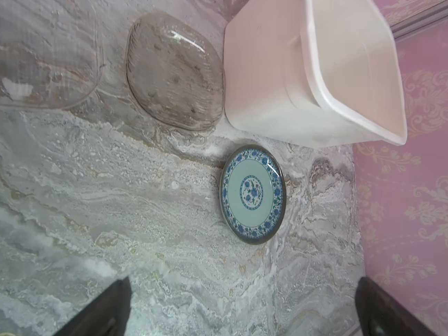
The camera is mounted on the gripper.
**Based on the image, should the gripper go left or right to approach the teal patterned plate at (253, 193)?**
right

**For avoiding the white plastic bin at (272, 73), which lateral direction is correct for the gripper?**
left

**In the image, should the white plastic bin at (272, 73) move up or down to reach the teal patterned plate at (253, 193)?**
down

